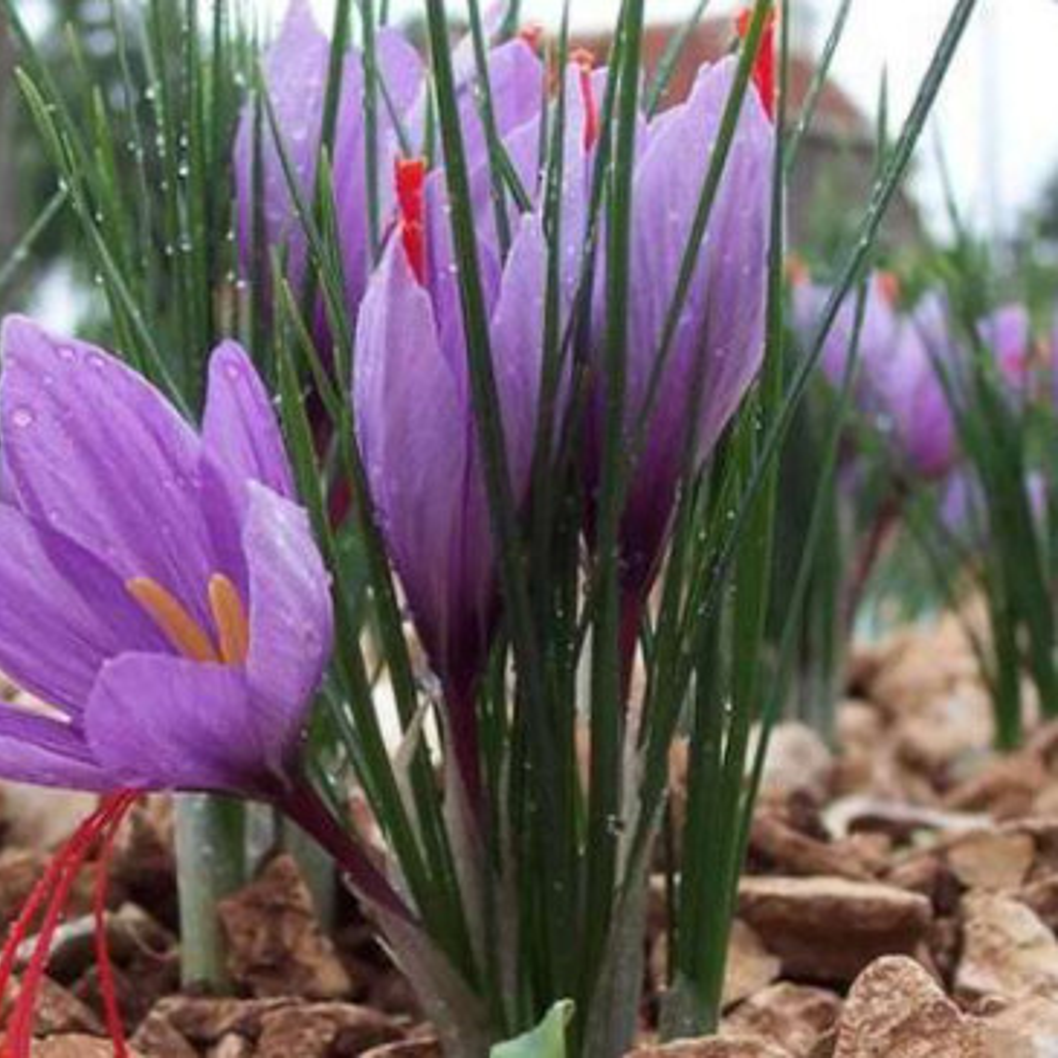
The z-distance from the camera to the purple petal seen at [105, 462] is 31.1 centimeters.
The z-distance from the camera to the red stigma thread seen at [413, 213] is 30.7 centimeters.
The z-distance from the camera to point [65, 378] is 31.2 centimeters.
The z-distance from the camera to the purple flower in background seen at [442, 424] is 31.7 centimeters.
